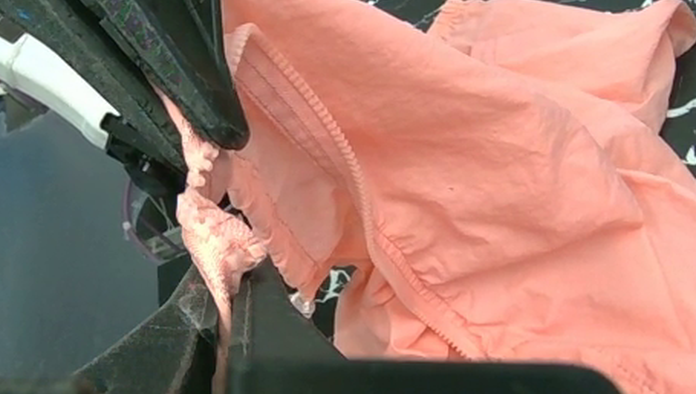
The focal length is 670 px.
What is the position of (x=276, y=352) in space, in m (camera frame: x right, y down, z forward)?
(-0.010, 0.020, 0.086)

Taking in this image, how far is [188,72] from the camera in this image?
13.3cm

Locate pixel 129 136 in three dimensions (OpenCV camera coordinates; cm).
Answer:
(-15.7, -4.3, 45.9)

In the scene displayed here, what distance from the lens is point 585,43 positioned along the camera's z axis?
19.03 inches

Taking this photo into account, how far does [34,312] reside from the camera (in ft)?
2.03

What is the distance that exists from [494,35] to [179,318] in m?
0.48

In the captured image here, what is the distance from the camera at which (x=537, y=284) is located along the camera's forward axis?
38.5 centimetres

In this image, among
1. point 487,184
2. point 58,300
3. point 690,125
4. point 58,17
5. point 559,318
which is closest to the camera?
point 58,17

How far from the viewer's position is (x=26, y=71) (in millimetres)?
432

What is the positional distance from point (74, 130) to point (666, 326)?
0.62 meters

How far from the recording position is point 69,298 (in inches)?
23.98

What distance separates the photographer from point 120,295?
1.915 ft

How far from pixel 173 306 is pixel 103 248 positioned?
1.827 feet

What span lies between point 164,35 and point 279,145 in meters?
0.11

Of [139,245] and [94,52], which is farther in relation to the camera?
[139,245]

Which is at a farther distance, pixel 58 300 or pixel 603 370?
pixel 58 300

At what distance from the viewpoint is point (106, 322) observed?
1.885 ft

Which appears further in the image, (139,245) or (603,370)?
(139,245)

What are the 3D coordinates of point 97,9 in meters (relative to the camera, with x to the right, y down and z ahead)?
(-0.051, -0.038, 0.129)

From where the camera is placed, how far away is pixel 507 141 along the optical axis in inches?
12.39

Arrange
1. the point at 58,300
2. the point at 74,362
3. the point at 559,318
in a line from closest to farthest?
1. the point at 559,318
2. the point at 74,362
3. the point at 58,300

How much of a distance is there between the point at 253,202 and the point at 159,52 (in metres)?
0.12

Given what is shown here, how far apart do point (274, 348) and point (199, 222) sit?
5.2 centimetres
